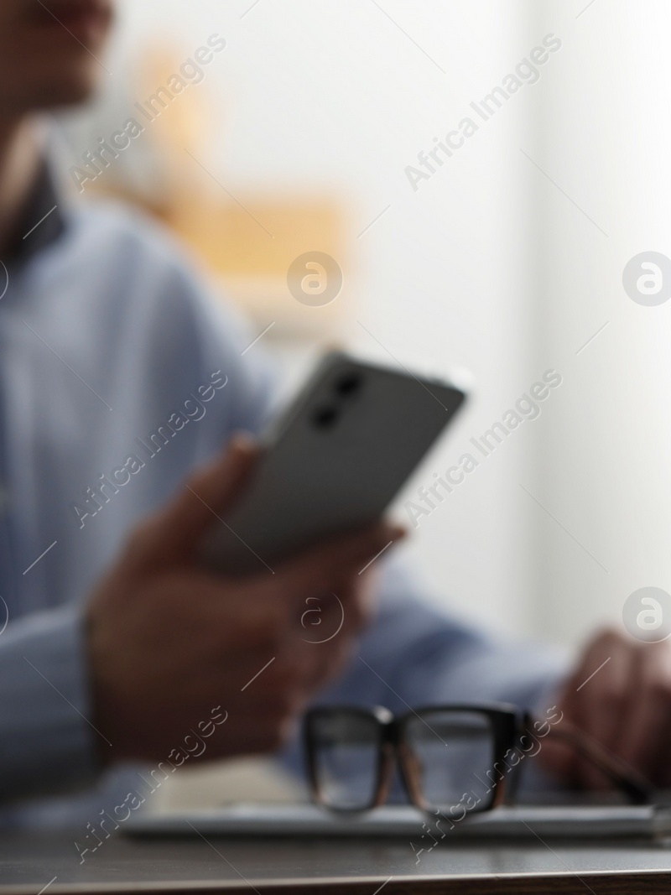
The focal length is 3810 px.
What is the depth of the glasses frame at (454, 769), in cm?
120.3
